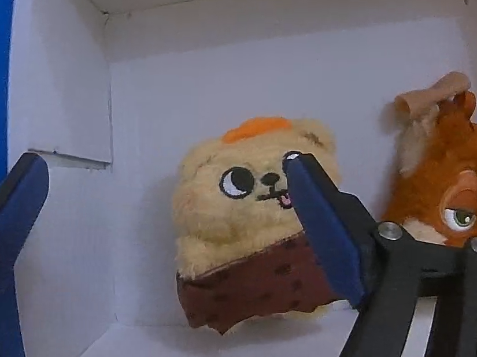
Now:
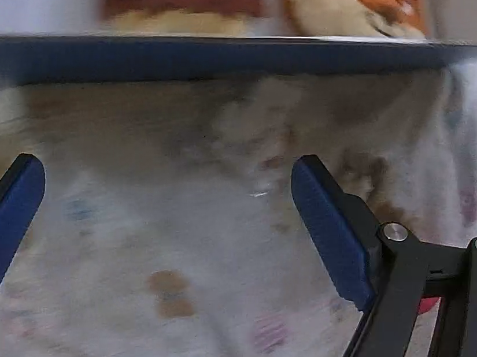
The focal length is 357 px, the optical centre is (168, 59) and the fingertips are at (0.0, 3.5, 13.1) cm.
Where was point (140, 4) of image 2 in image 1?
[216, 322]
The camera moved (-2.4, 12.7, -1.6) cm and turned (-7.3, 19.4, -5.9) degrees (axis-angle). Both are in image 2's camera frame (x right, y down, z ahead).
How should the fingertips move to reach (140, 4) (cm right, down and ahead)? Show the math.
Same point in image 1: (216, 322)
Lens distortion: too large to triangulate
Depth ~ 15.6 cm
Right of the camera = (x - centre x) * depth / focal length = (140 - 168) * 15.6 / 357 = -1.2 cm
Down from the camera = (y - centre y) * depth / focal length = (4 - 59) * 15.6 / 357 = -2.4 cm
Offset = (right, down, depth) - fingertips = (-1.2, -2.4, 15.6) - (0.0, 3.5, 13.1) = (-1.2, -5.9, 2.5) cm
Between the fingers? no
